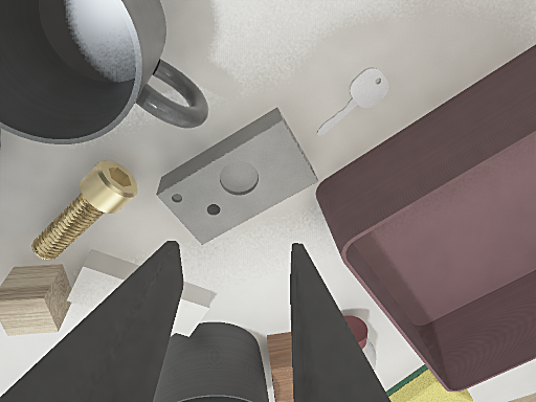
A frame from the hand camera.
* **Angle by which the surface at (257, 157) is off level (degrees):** 0
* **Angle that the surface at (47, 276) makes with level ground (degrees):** 90
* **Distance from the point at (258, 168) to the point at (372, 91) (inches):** 3.6
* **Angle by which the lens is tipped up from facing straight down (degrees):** 32
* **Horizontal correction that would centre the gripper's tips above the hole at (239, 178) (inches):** 1.8
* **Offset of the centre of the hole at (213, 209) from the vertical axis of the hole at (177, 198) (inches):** 1.0
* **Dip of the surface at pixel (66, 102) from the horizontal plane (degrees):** 89
